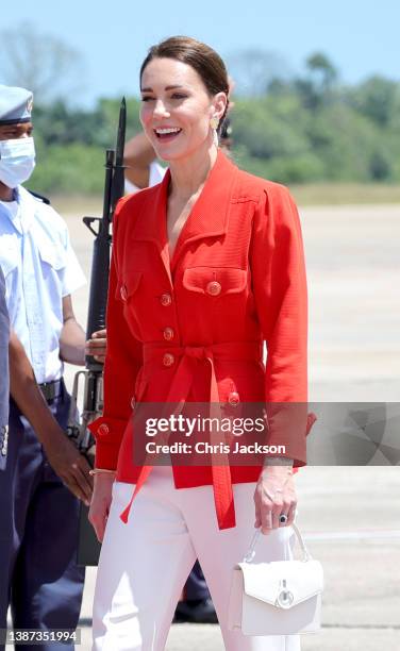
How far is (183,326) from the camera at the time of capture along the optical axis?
7.98 m

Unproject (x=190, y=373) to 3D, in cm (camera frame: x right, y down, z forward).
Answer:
(-2, 12, 796)

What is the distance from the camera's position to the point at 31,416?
9703mm

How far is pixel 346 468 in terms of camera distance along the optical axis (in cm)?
1952

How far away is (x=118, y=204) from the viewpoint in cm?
862

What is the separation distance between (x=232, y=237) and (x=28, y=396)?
1.90 metres

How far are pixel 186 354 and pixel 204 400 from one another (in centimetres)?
13

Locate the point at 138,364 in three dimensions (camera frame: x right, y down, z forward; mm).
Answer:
(-166, 106, 8602)

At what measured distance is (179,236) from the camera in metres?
8.08

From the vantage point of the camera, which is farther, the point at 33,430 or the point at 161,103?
the point at 33,430

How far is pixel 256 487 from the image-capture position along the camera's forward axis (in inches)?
303

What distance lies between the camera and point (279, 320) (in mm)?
7758

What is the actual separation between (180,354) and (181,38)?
810mm

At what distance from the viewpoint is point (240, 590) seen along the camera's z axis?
7.56 m

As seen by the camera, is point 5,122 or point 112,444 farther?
point 5,122

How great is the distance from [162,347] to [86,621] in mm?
5040

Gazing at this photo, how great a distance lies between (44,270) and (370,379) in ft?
62.2

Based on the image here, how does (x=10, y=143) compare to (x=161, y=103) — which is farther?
(x=10, y=143)

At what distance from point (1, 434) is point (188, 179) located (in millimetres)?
1094

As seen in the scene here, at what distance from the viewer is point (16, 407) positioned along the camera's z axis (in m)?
9.77

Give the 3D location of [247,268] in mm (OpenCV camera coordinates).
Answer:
(118, -141, 7852)
